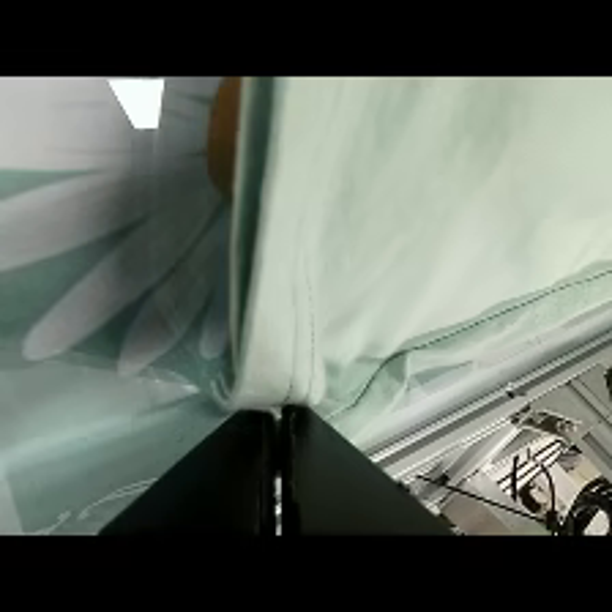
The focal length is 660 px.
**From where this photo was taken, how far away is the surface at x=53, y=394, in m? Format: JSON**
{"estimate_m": 0.13}

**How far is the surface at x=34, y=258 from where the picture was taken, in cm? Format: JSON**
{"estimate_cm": 10}

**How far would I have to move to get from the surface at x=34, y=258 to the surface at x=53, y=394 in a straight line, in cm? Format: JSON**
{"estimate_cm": 4}

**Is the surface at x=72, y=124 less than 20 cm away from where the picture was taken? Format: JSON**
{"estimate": true}

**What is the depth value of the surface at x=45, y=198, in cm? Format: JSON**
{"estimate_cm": 9}

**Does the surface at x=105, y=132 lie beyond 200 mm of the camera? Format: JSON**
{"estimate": false}

